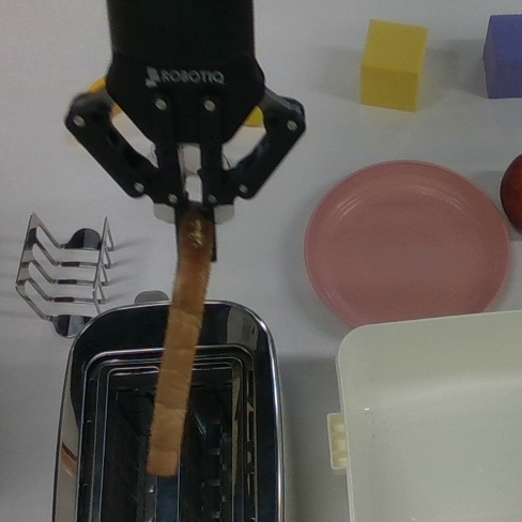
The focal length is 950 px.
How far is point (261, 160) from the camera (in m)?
0.53
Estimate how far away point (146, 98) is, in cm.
50.6
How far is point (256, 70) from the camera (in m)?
0.52
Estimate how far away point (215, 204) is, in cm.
54.4
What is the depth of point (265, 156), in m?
0.53
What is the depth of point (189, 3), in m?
0.46
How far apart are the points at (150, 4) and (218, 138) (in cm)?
8.4
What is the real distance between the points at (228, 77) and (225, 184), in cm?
6.5
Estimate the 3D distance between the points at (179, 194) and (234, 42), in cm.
10.0
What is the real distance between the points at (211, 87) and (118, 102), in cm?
5.0
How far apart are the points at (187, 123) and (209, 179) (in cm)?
3.4
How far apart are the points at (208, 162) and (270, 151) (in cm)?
3.4
